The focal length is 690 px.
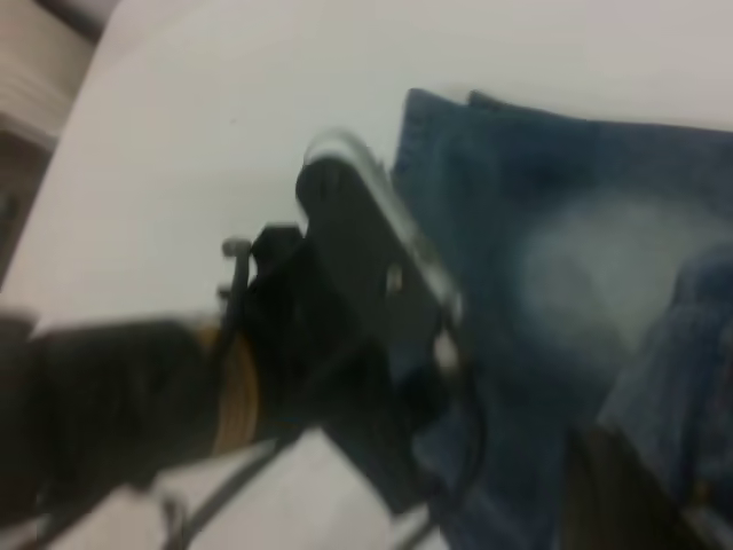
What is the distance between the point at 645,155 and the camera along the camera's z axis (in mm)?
336

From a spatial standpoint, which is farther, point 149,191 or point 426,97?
point 149,191

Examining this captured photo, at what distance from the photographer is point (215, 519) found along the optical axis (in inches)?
18.81

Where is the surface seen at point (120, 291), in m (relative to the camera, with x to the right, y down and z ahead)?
(-0.222, 0.009, 0.648)

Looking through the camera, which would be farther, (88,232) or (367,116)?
(88,232)

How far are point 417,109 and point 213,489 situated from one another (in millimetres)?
292

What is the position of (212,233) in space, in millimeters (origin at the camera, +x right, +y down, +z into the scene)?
(-123, -40, 579)

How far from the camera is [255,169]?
565 millimetres

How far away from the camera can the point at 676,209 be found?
0.319 metres

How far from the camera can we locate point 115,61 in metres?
0.810

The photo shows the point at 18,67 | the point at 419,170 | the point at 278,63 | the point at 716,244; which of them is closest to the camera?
the point at 716,244

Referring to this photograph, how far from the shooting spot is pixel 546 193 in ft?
1.195

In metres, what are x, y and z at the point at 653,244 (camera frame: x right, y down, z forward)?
(0.134, -0.017, 0.321)

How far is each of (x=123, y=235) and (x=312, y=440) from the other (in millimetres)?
341

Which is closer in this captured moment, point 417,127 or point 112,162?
point 417,127

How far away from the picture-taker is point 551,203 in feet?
1.183

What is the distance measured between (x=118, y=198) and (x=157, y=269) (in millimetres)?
130

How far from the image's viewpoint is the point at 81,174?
0.776m

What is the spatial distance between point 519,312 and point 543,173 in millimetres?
76

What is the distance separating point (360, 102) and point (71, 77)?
0.595m

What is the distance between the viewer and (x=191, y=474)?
50.4 centimetres

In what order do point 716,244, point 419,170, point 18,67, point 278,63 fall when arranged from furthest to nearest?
point 18,67 > point 278,63 > point 419,170 > point 716,244

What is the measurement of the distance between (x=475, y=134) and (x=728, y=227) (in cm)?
15.1
